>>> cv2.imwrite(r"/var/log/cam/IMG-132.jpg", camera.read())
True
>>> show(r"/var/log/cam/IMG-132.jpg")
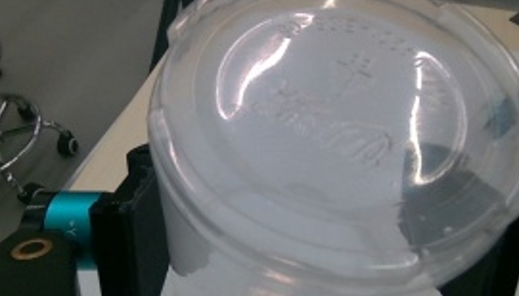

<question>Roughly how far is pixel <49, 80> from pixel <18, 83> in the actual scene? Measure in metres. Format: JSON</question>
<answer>{"value_m": 0.11}</answer>
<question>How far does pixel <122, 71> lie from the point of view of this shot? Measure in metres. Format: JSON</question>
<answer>{"value_m": 1.53}</answer>
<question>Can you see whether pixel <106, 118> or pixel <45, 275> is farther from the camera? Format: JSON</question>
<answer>{"value": "pixel <106, 118>"}</answer>
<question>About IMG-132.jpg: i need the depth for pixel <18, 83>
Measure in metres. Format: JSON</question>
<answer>{"value_m": 1.50}</answer>
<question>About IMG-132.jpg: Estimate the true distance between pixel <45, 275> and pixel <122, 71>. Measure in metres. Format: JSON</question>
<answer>{"value_m": 1.57}</answer>
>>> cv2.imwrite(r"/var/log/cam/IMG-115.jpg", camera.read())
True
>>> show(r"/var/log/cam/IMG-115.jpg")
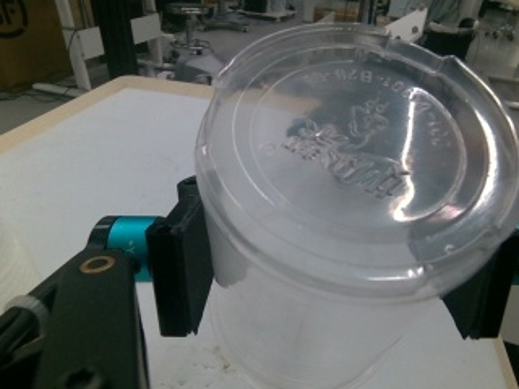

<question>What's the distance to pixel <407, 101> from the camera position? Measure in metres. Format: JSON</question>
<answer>{"value_m": 0.08}</answer>
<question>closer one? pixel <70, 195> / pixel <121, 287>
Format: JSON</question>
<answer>{"value": "pixel <121, 287>"}</answer>
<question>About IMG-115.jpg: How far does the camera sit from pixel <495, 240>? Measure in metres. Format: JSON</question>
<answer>{"value_m": 0.06}</answer>
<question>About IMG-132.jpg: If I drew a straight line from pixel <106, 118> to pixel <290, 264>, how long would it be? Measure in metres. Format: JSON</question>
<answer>{"value_m": 1.42}</answer>
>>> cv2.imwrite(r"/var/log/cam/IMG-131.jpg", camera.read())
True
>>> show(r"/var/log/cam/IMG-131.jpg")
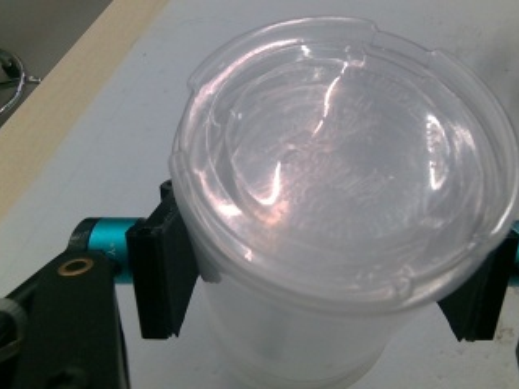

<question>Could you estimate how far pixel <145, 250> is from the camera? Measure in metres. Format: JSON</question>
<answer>{"value_m": 0.08}</answer>
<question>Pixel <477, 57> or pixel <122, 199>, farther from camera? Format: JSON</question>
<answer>{"value": "pixel <477, 57>"}</answer>
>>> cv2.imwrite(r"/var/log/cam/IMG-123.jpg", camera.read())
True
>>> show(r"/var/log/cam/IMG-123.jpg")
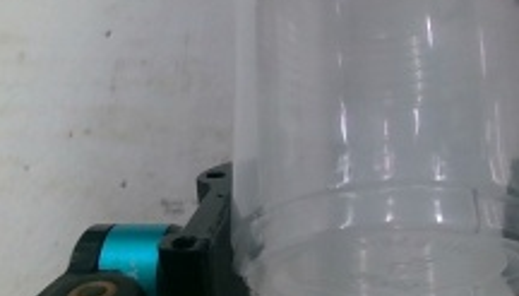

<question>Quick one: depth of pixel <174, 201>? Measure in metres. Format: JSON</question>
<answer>{"value_m": 0.20}</answer>
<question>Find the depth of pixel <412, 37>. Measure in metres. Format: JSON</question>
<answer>{"value_m": 0.08}</answer>
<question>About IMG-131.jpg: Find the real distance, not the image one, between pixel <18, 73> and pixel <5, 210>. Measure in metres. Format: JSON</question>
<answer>{"value_m": 1.12}</answer>
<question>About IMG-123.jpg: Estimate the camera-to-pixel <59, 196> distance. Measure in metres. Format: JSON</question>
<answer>{"value_m": 0.21}</answer>
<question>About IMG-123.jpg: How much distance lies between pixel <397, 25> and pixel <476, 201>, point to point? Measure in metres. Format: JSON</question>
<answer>{"value_m": 0.03}</answer>
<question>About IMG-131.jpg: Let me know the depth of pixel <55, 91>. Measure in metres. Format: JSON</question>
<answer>{"value_m": 0.32}</answer>
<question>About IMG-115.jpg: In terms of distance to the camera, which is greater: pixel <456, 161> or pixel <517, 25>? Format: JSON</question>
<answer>{"value": "pixel <517, 25>"}</answer>
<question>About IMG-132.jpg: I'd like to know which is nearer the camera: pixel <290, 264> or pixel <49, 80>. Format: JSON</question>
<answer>{"value": "pixel <290, 264>"}</answer>
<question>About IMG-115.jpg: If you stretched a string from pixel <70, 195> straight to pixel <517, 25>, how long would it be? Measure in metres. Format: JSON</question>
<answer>{"value_m": 3.34}</answer>
